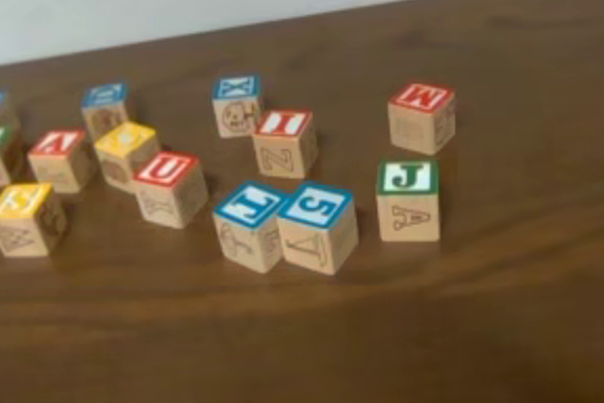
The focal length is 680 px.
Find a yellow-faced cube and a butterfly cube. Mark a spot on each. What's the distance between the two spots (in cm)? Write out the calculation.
Yellow-faced cube: pixel (28, 221), depth ≈ 37.5 cm
Butterfly cube: pixel (246, 210), depth ≈ 34.4 cm
Offset in the image plane ≈ 12.2 cm
Depth offset = 37.5 - 34.4 = 3.1 cm
Total distance = √(offset in the image plane² + depth offset²) = √(12.2² + 3.1²) = 12.6 cm
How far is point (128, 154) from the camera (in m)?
0.413
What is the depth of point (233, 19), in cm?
62.3
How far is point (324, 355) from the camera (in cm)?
29.8
